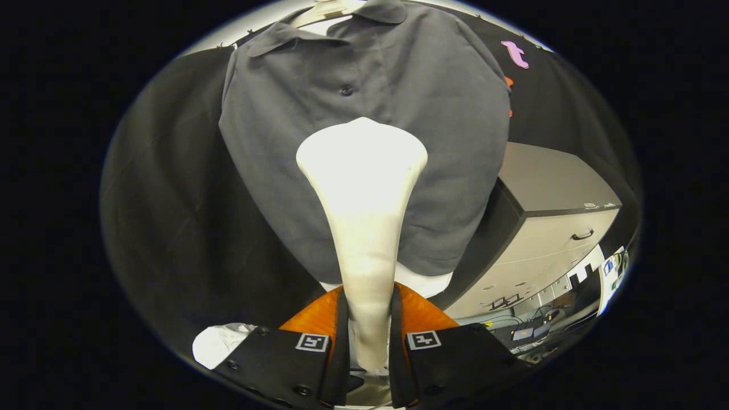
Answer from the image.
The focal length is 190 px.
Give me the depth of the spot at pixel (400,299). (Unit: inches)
About 4.4 in from the camera.
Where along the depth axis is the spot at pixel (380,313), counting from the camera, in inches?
The camera is 4.4 in from the spot at pixel (380,313).
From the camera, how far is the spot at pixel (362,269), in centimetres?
11.8 cm, roughly.
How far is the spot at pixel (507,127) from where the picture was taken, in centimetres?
It's 18.0 cm away.
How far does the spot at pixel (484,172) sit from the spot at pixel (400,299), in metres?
Roughly 0.228 m in a straight line.
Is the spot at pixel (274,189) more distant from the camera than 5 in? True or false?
true
